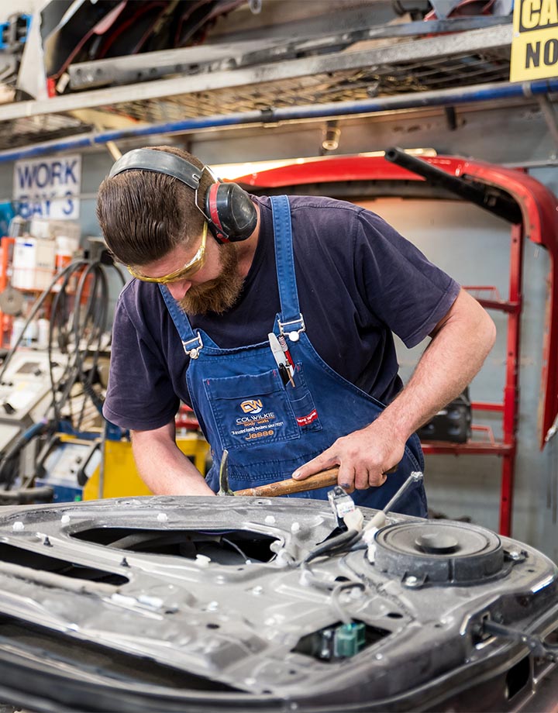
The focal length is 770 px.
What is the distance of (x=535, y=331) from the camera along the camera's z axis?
11.0ft

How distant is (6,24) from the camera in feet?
14.1

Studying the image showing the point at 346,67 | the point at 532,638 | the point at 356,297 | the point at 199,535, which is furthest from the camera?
the point at 346,67

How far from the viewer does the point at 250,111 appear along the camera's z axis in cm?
350

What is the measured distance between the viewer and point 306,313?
5.41ft

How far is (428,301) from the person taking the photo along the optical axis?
1604 mm

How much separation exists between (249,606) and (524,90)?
2.41 metres

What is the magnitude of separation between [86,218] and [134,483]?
2.10m

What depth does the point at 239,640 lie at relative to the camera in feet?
2.61

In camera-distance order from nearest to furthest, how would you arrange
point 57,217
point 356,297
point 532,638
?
point 532,638
point 356,297
point 57,217

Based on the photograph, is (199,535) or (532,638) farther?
(199,535)

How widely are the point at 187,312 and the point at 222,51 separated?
7.12ft

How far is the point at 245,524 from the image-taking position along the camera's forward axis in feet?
4.00

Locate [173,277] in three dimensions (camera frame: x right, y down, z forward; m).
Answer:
(-0.20, -0.15, 1.50)

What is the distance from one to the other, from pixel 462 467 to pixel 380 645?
286 cm

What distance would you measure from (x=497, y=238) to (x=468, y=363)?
200cm

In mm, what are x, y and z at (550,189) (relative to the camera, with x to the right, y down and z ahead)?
(1142, -702, 3258)

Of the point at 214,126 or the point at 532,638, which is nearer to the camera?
the point at 532,638

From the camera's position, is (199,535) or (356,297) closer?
(199,535)

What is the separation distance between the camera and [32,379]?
163 inches

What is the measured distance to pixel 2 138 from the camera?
17.4ft

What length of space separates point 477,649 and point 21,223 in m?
4.28

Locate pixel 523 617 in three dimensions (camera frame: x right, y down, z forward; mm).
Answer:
(307, 327, 972)
